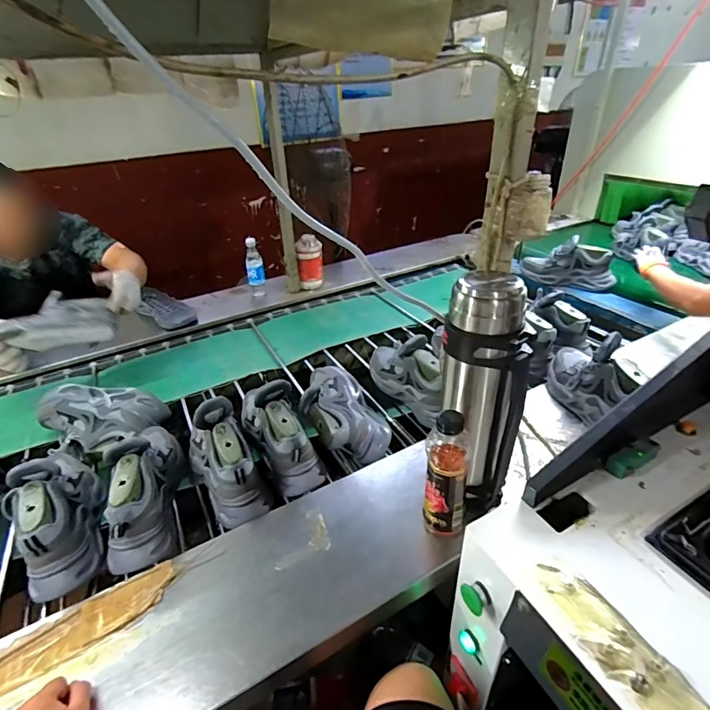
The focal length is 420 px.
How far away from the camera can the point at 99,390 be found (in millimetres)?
923

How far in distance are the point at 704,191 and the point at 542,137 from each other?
2.484 meters

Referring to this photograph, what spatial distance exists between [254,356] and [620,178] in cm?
188.0

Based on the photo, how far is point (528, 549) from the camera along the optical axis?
51.7 centimetres

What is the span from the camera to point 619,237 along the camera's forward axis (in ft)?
5.743

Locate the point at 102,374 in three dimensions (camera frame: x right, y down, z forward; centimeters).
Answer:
(-71.3, 5.4, 118.3)

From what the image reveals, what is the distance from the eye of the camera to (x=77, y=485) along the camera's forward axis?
2.499 feet

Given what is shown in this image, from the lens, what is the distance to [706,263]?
1.551 metres

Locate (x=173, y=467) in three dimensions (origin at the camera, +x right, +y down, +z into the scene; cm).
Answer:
(-35.5, 22.1, 82.1)

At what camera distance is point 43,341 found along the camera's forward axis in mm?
1017

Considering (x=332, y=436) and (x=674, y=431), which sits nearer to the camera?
(x=674, y=431)

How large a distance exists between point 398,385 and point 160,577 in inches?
24.01

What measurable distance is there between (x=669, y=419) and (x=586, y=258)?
3.056 feet

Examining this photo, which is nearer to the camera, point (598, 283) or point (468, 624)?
point (468, 624)

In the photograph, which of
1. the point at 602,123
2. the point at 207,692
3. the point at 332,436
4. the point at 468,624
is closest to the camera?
the point at 207,692

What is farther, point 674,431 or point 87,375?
point 87,375

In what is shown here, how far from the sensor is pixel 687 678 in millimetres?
404

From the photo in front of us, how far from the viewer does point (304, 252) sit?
1467 mm

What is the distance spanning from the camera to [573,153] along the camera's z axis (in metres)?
2.056

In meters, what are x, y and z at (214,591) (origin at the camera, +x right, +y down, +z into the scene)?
(-0.212, 0.357, 0.633)

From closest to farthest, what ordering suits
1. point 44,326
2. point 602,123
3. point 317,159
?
point 44,326 → point 317,159 → point 602,123

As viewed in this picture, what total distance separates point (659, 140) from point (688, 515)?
1.870 metres

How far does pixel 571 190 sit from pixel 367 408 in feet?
6.026
